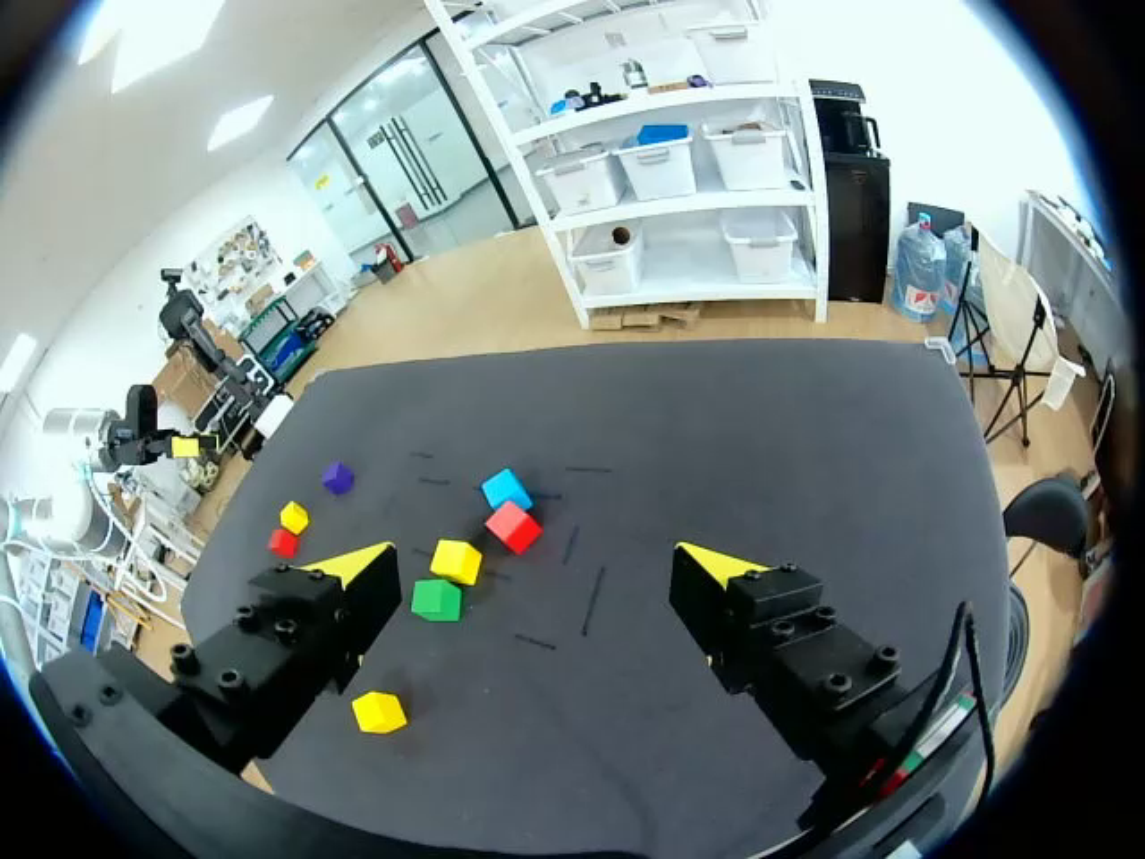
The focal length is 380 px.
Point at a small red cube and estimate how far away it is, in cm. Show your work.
Location: (510, 523)
Edges: (497, 510), (530, 542)
Apparent size = sqrt((530 - 497)^2 + (542 - 510)^2) = 46 px
True size: about 3.9 cm
Distance = focal length * true size / apparent size = 380 * 3.9 / 46 = 32.2 cm
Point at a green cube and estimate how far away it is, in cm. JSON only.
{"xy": [435, 598], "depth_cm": 27.6}
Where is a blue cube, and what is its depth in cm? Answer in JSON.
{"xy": [503, 487], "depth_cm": 33.0}
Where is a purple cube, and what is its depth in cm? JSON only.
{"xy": [340, 478], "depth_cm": 45.3}
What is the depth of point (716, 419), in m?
0.325
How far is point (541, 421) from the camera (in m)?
0.414
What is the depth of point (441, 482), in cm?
41.1
